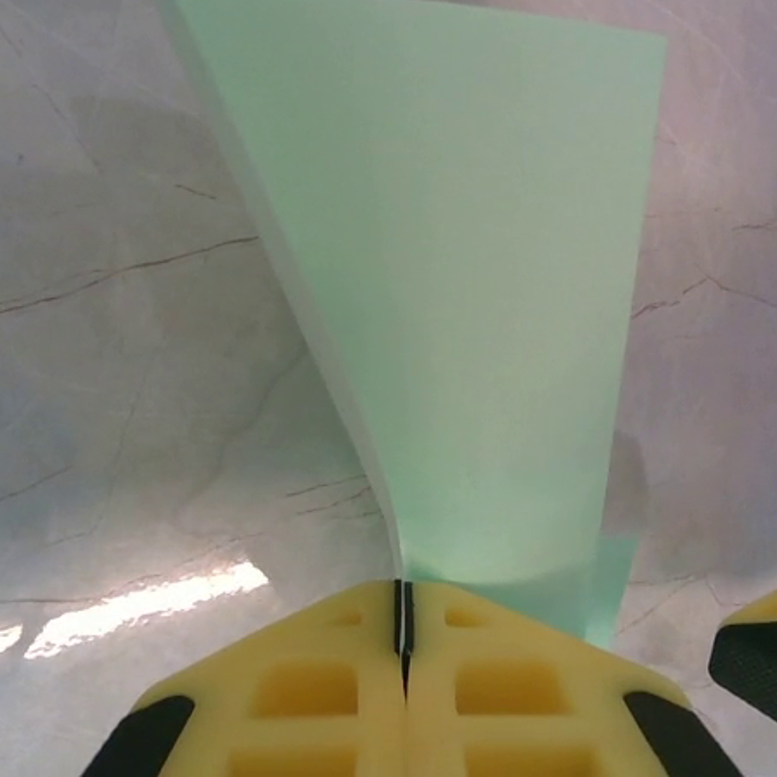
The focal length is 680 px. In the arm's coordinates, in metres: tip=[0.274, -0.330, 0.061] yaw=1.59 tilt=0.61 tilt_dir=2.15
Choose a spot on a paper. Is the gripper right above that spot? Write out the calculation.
Paper: pixel (438, 161)
Going straight down, the gripper lands at: (288, 521)
Error right in the image ≈ 0.021 m
Error up in the image ≈ 0.066 m
Image right, in the arm's axes = (cos(yaw), sin(yaw)) = (cos(1.59), sin(1.59)) = (-0.019, 1.000)
Image up, in the arm's axes = (-sin(yaw), cos(yaw)) = (-1.000, -0.019)
Move = error right × image right + error up × image up = 0.021 × (-0.019, 1.000) + 0.066 × (-1.000, -0.019) = (-0.066, 0.020) m
Target = tip + move = (0.274, -0.330) + (-0.066, 0.020) = (0.208, -0.310) m
Length of the move = √((-0.066)² + 0.020²) = 0.069 m
Lined up (within 0.02 m)? 0.069 ≥ 0.02, so no
